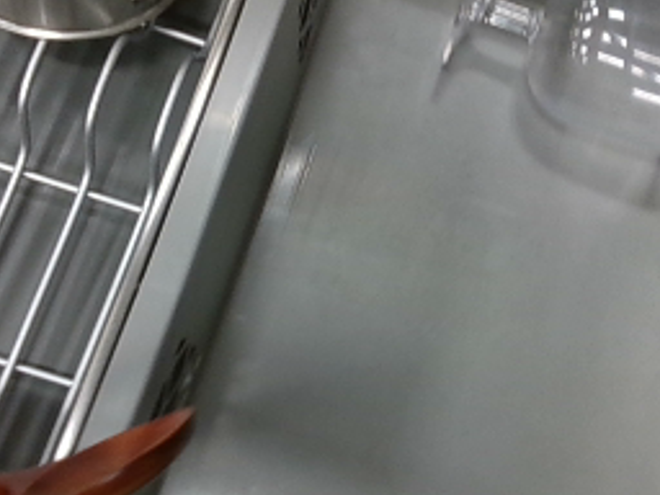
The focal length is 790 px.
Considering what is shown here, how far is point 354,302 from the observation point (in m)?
0.416

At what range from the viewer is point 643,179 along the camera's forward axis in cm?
44.7

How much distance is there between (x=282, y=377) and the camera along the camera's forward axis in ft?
1.328

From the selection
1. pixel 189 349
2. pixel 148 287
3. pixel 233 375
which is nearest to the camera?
pixel 148 287

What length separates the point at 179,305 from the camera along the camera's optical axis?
0.300 m

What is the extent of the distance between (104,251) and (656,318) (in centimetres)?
29.4

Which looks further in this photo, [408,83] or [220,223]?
[408,83]

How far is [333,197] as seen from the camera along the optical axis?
0.427 m

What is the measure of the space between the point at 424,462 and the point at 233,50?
0.738ft

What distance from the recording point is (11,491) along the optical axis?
229 millimetres

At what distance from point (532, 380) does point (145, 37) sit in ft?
0.887

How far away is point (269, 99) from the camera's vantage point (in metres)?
0.353

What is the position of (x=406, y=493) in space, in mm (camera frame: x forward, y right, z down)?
(399, 39, 125)

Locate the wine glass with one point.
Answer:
(620, 60)

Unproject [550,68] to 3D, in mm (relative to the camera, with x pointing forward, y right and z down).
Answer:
(425, 119, -97)

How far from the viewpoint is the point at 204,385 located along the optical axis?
400mm

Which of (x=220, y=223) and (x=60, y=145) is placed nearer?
(x=220, y=223)

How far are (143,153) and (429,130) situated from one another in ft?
0.512
